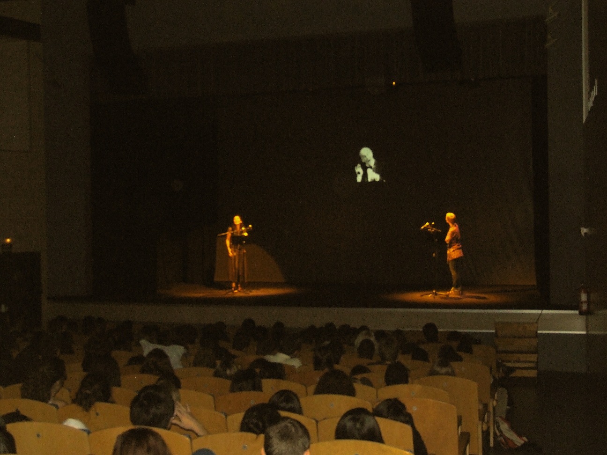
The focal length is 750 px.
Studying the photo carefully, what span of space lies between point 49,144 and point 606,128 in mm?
9070

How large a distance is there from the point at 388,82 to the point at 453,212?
3.78 meters

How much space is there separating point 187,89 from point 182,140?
2.50 m

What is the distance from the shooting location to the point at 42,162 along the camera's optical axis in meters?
12.3

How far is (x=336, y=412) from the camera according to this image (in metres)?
3.89

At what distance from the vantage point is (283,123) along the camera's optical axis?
48.3 ft

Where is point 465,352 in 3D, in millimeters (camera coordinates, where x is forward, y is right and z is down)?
(6930, 1495, 1153)

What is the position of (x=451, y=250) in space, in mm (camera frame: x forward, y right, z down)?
(11352, 2243, 351)

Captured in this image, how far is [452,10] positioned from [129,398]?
7.39 metres

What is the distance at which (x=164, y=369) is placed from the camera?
5086mm

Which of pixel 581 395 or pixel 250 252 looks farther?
pixel 250 252

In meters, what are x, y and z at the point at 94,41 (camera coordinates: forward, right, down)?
(11.37, -3.17, -2.82)

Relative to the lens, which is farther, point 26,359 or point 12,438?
point 26,359

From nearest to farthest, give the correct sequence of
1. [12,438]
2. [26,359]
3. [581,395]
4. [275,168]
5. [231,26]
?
1. [12,438]
2. [26,359]
3. [581,395]
4. [231,26]
5. [275,168]

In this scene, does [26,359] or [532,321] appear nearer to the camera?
[26,359]

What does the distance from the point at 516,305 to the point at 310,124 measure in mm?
6031

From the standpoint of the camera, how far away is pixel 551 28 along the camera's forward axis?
10164 mm

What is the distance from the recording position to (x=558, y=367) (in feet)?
31.1

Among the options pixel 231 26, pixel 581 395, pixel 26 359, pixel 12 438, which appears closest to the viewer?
pixel 12 438

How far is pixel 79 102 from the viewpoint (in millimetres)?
12625

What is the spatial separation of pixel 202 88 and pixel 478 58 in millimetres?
4225

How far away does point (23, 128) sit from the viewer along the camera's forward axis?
1196 cm

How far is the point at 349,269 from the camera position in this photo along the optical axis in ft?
47.4
